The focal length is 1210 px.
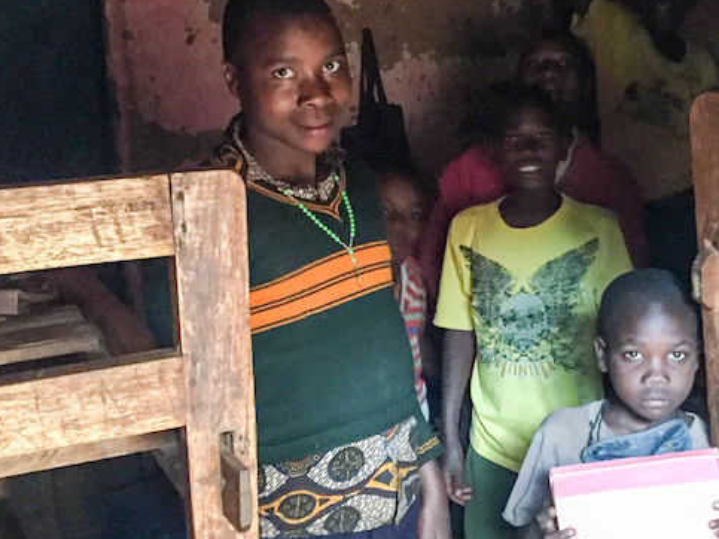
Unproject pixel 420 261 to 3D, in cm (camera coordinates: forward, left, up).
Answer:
(305, -15, 2)

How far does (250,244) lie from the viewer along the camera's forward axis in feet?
6.14

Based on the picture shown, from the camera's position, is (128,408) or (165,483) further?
(165,483)

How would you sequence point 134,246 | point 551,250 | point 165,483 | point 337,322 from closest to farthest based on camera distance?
point 134,246 → point 337,322 → point 551,250 → point 165,483

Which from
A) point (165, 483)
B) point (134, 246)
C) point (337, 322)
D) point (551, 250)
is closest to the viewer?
point (134, 246)

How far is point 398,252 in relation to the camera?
307 centimetres

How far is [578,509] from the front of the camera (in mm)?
1864

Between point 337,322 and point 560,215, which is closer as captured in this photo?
point 337,322

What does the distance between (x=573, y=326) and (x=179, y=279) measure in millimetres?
1283

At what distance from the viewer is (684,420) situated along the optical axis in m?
2.06

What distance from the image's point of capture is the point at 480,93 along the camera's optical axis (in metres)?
4.53

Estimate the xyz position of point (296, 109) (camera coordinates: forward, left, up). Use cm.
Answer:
(193, 10, 25)

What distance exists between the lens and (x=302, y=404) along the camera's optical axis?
1900 mm

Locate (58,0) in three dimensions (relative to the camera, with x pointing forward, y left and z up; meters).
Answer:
(3.92, 0.94, 0.85)

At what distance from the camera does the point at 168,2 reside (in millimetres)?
4071

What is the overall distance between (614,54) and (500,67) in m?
0.70

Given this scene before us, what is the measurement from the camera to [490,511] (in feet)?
8.90

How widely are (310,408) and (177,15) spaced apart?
2489 mm

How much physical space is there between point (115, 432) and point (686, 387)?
3.31 feet

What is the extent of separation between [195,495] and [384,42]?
124 inches

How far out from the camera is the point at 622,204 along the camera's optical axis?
3041 millimetres

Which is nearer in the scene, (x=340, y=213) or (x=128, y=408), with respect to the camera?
(x=128, y=408)

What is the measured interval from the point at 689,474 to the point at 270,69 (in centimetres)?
92
